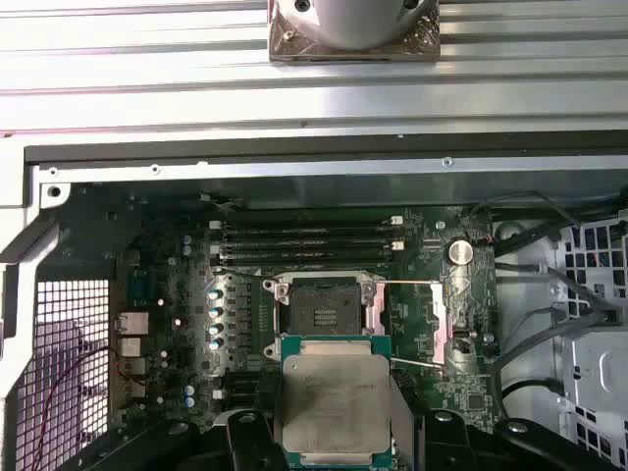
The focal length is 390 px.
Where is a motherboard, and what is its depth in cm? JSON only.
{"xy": [230, 284], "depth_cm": 32.7}
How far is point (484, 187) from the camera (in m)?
0.269
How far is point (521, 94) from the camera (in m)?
0.355
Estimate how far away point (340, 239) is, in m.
0.327
